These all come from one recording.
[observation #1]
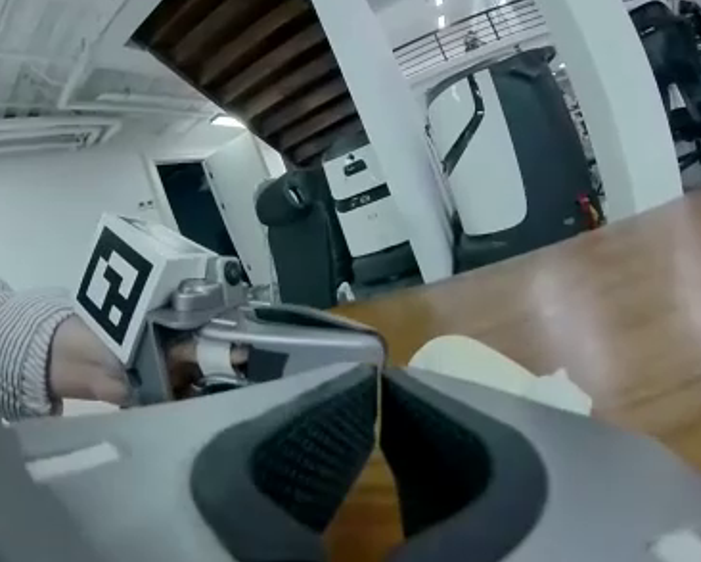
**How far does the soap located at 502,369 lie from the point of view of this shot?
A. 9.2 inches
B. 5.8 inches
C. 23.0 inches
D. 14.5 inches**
A

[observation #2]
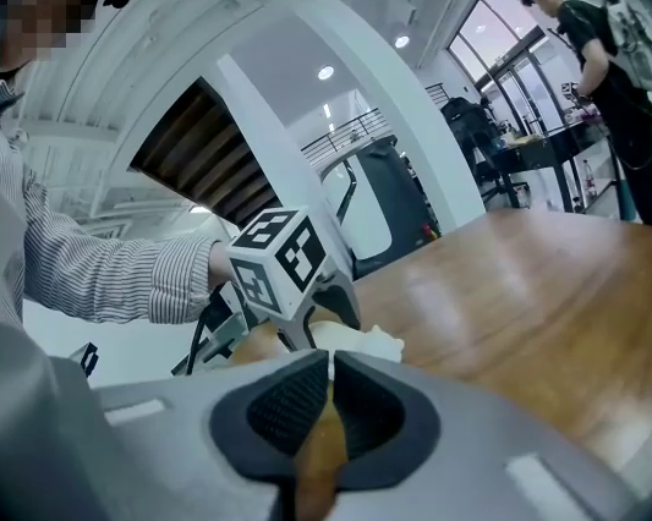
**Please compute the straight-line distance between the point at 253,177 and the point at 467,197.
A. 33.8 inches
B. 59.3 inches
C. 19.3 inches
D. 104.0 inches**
D

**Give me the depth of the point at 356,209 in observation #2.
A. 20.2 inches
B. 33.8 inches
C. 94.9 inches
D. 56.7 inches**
D

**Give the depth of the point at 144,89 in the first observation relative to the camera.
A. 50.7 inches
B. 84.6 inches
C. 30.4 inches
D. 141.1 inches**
B

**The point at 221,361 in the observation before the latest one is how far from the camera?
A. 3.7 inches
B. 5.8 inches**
B

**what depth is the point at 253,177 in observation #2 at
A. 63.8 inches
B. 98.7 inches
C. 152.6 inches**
B

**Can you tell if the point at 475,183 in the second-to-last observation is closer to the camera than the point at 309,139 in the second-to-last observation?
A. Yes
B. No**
A

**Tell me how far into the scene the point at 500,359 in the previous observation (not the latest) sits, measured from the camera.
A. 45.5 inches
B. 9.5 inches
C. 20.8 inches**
B

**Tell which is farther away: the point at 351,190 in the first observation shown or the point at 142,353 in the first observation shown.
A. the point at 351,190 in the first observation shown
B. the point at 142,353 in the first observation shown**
A

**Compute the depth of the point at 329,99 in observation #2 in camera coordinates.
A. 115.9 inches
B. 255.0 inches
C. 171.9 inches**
A

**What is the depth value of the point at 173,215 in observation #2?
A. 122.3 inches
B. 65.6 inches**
A

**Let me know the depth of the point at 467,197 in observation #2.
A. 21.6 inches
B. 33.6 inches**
B

